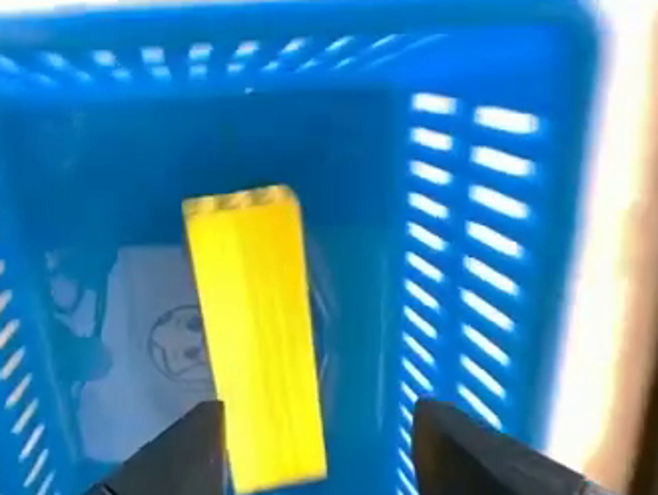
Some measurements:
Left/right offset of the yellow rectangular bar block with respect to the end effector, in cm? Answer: Looks like 1.4 cm left.
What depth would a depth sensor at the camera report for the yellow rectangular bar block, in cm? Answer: About 14.4 cm from the camera.
